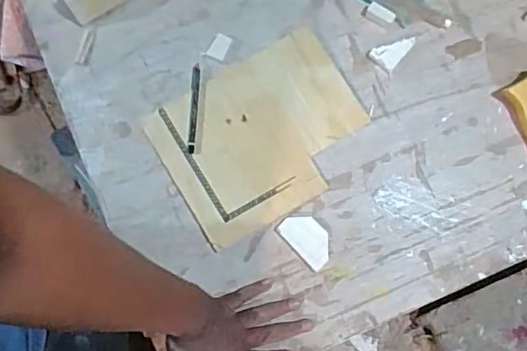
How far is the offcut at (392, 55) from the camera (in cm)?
69.2
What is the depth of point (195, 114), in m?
0.669
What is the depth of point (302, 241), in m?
0.640
